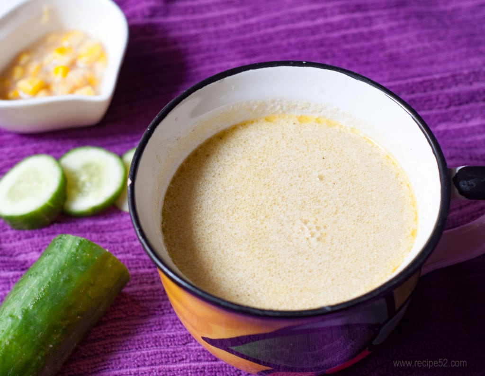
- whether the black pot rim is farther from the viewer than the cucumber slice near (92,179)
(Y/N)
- N
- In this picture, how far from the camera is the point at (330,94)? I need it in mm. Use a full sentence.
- In camera coordinates, the point at (330,94) has a depth of 363 millimetres.
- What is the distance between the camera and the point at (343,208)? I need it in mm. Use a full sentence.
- Relative to the camera, the point at (343,208) sits at a depth of 347 millimetres.
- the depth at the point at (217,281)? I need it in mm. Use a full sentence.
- Along the camera's viewing axis, the point at (217,281) is 328 millimetres out.
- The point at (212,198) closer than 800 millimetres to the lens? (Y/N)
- Y
